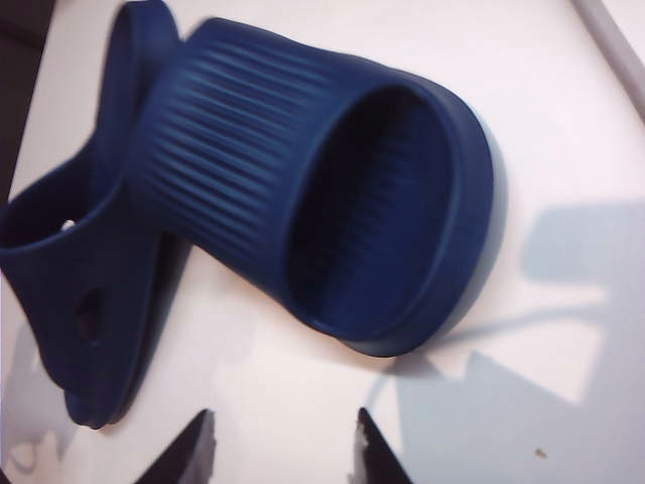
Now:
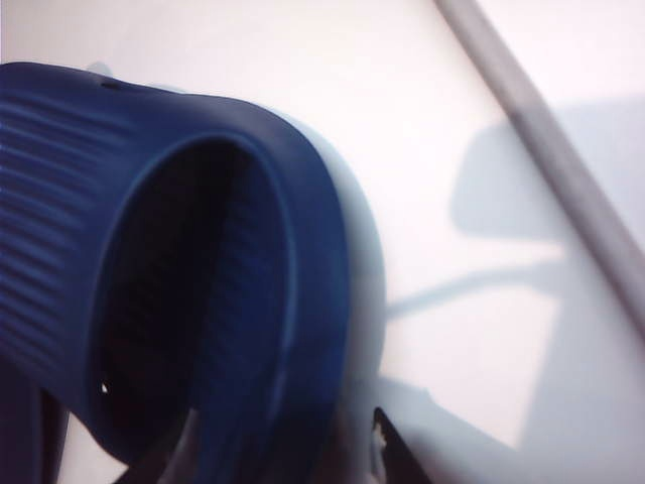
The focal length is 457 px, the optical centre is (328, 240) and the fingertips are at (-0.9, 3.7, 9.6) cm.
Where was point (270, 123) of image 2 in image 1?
[436, 87]
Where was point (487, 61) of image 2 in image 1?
[623, 62]
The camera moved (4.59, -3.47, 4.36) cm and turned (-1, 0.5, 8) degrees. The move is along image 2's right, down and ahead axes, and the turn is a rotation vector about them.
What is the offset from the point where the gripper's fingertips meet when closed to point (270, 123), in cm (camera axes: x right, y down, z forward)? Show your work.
In image 1: (436, 87)
Lens distortion: small
Corrected for the turn = (436, 87) rotated by (1, -0.5, -8) degrees = (409, 65)
Parallax in x = 409 - 270 = 139 px
Pixels from centre = 409 - 328 = 81 px
Depth = (focal length · move right - pixels from centre · move ahead) / parallax = (457 · 4.59 - 81 · 4.36) / 139 = (2097.63 - 353.16) / 139 = 1744.47 / 139 = 12.6 cm
Right of the camera = (x - centre x) · depth / focal length = (270 - 328) · 12.6 / 457 = -1.6 cm
Down from the camera = (y - centre y) · depth / focal length = (123 - 240) · 12.6 / 457 = -3.2 cm
From the fingertips = (right, down, depth) - fingertips = (-1.6, -3.2, 12.6) - (-0.9, 3.7, 9.6) = (-0.7, -6.9, 3.0) cm
Would the fingertips close on that exact spot? no
